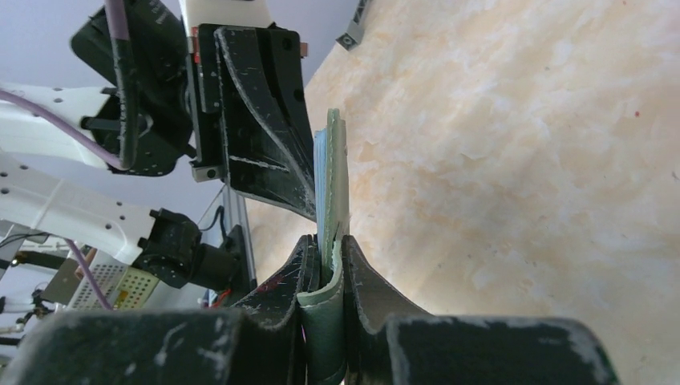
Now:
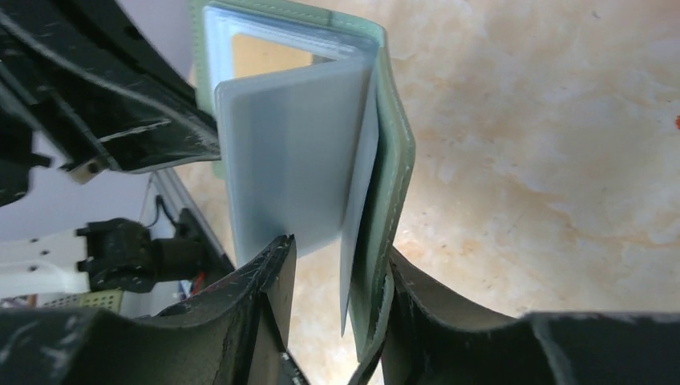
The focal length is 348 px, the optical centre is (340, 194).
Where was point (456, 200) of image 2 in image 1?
[483, 309]
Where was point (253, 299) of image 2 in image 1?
on the gripper
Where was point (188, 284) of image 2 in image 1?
[214, 295]
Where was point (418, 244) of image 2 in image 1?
hidden
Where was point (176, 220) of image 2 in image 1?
[227, 233]
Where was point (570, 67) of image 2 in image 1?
[635, 217]
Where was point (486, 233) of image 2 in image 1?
hidden
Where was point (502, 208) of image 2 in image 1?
hidden
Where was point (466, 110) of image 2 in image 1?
[518, 224]
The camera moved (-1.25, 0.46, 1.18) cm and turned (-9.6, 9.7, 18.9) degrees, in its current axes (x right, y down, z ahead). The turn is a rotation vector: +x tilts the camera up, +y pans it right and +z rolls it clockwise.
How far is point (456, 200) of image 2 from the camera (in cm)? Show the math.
Same point in image 1: (483, 309)
Lens distortion: small
Corrected for the turn = (483, 309) rotated by (9.6, -9.7, -18.9) degrees = (433, 205)
Shift in x = 433 - 456 = -23 px
Pixels from centre = 433 - 340 = 93 px
Depth = (focal length * move right - pixels from centre * move ahead) / shift = (348 * (-1.25) - 93 * 1.18) / (-23) = (-435 - 109.74) / (-23) = -544.74 / (-23) = 23.7 cm
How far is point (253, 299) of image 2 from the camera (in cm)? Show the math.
Same point in image 1: it moves with the camera, so can't triangulate
Depth ~ 8.3 cm
